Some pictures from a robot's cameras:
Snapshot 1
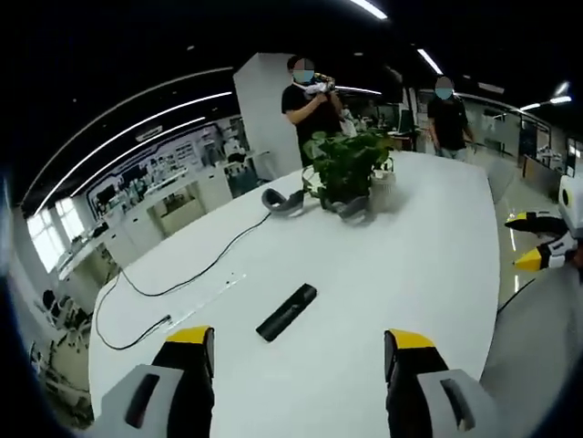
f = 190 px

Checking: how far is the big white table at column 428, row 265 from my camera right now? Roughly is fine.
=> 38 centimeters
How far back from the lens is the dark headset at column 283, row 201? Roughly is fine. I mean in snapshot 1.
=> 68 centimeters
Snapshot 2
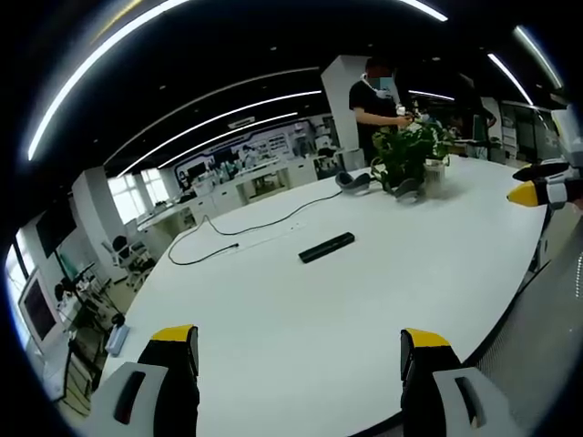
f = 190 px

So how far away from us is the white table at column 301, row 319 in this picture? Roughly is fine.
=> 31 centimeters
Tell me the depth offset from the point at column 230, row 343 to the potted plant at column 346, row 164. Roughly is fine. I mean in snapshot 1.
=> 24 centimeters
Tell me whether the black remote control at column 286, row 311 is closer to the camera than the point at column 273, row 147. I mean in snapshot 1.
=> yep
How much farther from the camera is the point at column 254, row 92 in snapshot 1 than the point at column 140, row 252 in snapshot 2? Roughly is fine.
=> 35 centimeters
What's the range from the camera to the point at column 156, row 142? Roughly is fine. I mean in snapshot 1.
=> 282 centimeters
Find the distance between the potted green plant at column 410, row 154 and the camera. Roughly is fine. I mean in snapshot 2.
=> 57 centimeters
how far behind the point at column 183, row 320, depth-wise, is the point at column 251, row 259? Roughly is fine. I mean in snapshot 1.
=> 15 centimeters
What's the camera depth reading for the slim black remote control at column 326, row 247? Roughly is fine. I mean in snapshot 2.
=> 48 centimeters
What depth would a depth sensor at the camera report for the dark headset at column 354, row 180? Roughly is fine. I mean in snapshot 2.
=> 76 centimeters
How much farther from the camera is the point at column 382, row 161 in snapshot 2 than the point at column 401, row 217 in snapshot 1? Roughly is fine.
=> 13 centimeters
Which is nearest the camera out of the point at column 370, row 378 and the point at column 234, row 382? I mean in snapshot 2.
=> the point at column 370, row 378
